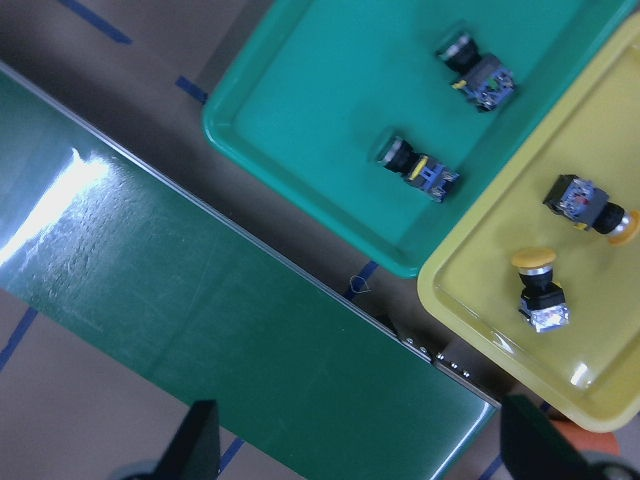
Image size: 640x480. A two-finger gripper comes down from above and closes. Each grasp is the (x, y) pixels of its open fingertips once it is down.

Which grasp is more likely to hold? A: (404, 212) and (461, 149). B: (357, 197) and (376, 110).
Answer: A

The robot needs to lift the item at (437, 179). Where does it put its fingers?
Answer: [[396, 190], [426, 143]]

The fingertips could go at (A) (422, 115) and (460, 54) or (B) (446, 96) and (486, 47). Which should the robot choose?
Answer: B

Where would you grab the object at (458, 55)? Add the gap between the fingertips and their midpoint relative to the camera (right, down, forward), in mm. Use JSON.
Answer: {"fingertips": [[447, 101], [489, 46]], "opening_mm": 59, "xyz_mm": [130, -148, 415]}

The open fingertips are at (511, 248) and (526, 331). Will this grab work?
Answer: Yes

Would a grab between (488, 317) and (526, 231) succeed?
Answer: No

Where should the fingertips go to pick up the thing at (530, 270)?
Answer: [[506, 294], [562, 278]]

